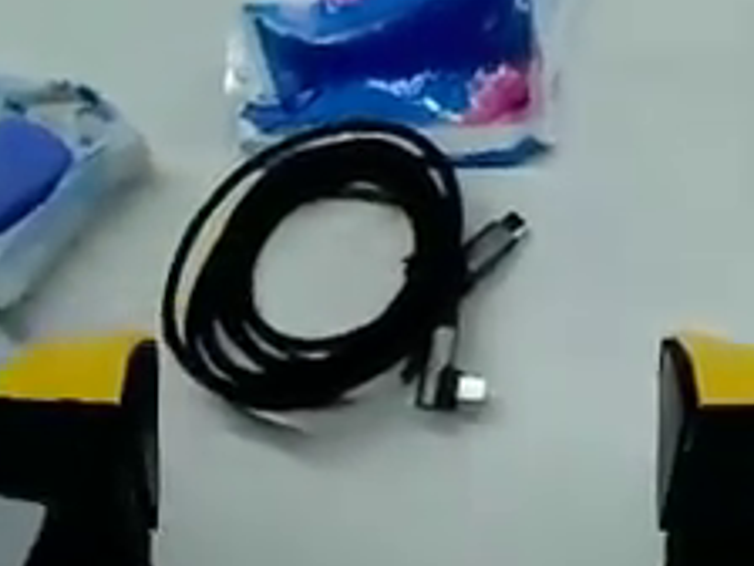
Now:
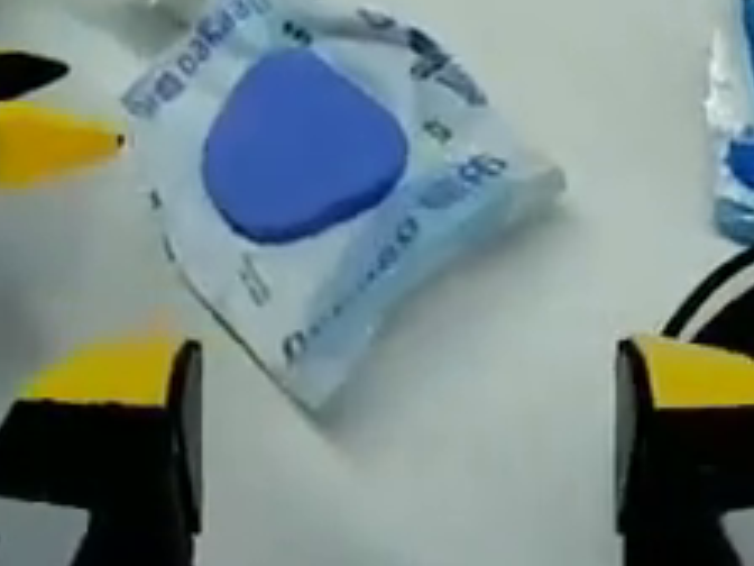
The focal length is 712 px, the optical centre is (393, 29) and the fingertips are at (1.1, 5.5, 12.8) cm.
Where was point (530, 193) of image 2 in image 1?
[120, 161]
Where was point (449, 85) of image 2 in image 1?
[96, 114]
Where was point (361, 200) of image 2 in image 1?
[40, 196]
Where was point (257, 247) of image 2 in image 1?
out of view
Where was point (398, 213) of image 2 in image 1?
[57, 197]
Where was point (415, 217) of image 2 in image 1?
[63, 195]
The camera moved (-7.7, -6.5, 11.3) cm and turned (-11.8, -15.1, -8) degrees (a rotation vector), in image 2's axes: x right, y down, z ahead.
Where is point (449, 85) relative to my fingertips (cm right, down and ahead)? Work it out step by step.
In image 1: (96, 114)
Lens distortion: too large to triangulate
Depth ≈ 25.6 cm
Right of the camera = (x − centre x) × depth ÷ focal length = (449 − 393) × 25.6 ÷ 712 = 2.0 cm
Down from the camera = (y − centre y) × depth ÷ focal length = (85 − 29) × 25.6 ÷ 712 = 2.0 cm
Offset = (right, down, depth) − fingertips = (2.0, 2.0, 25.6) − (1.1, 5.5, 12.8) = (0.9, -3.5, 12.8) cm
Would closing now pinch that exact spot? no
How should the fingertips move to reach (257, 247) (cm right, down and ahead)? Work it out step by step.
In image 1: out of view, so can't triangulate
Depth ≈ 24.8 cm
Right of the camera ≈ -5.0 cm
Down from the camera ≈ 8.0 cm
Offset = (right, down, depth) − fingertips = (-5.0, 8.0, 24.8) − (1.1, 5.5, 12.8) = (-6.1, 2.5, 12.0) cm
Would closing now pinch that exact spot? no
